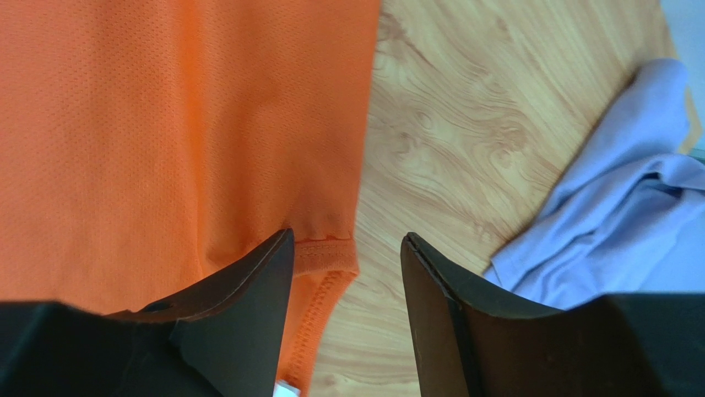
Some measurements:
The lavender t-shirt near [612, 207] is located 0.214 m from the end effector's fingertips.
